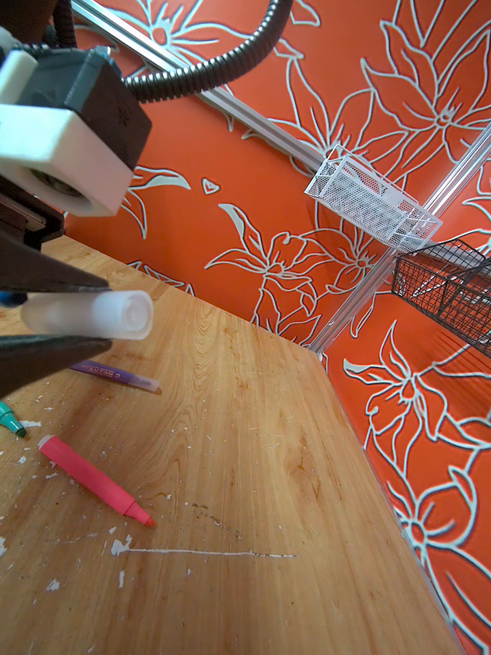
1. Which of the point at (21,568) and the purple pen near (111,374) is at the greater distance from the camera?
the purple pen near (111,374)
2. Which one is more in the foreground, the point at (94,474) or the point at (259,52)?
the point at (259,52)
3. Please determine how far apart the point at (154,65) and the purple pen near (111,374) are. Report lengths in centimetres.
62.1 cm
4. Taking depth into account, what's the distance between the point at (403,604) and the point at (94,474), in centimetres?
34.9 cm
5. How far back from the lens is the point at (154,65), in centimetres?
54.2 cm
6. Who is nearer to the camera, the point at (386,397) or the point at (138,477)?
the point at (138,477)
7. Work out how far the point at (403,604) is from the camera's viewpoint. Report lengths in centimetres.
31.9 cm
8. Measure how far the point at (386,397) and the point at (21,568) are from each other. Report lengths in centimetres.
56.5 cm
